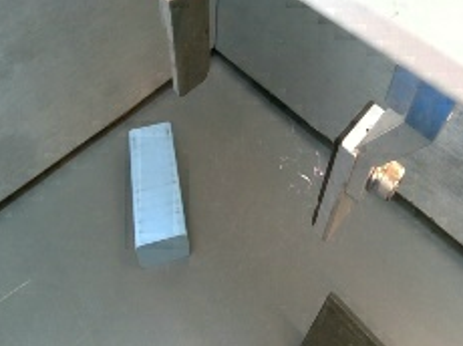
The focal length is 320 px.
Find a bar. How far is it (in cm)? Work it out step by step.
Location: (158, 190)
Edges: (132, 197), (180, 191)
Size in pixels = √((180 − 132)² + (197 − 191)²) = 48 px
Real size ≈ 4.0 cm
Depth = focal length × real size ÷ size in pixels = 320 × 4.0 ÷ 48 = 26.7 cm
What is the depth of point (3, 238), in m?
0.273
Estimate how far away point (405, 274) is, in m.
0.259
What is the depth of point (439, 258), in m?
0.265
